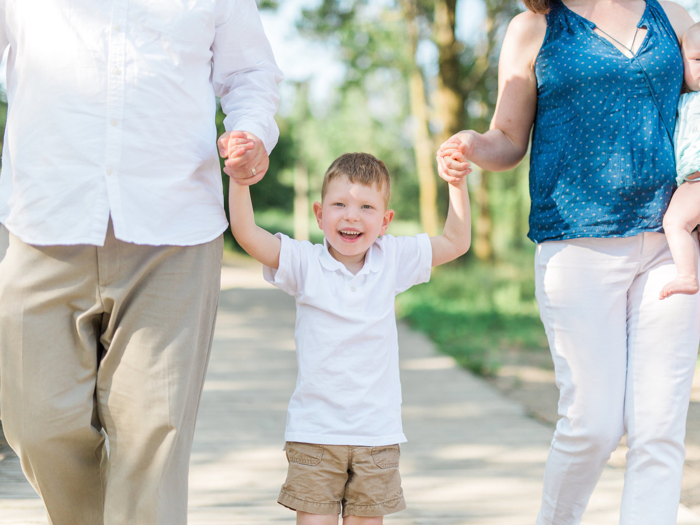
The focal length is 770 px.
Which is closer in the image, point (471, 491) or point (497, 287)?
point (471, 491)

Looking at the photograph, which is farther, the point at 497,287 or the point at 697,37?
the point at 497,287

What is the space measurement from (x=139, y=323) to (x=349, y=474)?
806 mm

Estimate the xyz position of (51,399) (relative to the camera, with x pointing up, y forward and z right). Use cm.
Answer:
(-35, 198, -77)

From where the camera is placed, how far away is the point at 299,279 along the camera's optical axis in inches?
94.0

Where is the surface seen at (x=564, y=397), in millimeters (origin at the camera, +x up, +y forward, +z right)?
(-426, 2423, 679)

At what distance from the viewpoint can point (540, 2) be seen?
8.02 feet

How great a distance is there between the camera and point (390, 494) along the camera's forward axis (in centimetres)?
234

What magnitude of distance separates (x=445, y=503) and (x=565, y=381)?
1339 millimetres

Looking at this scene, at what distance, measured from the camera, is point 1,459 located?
13.0 ft

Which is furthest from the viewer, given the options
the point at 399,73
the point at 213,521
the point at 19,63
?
the point at 399,73

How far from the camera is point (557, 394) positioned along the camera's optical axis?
19.3 ft

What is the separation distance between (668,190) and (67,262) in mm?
1737

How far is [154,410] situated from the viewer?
2037 millimetres

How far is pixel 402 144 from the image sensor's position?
104ft

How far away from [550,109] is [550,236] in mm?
406

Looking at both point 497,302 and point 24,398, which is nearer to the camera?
point 24,398

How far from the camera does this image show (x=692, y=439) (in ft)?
15.8

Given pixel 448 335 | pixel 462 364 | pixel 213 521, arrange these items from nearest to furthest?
pixel 213 521 < pixel 462 364 < pixel 448 335

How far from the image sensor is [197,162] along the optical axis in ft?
6.71

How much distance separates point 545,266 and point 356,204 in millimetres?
645

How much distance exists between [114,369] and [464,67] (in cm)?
1447

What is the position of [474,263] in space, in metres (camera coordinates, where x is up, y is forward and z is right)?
(-0.02, 15.76, 2.56)
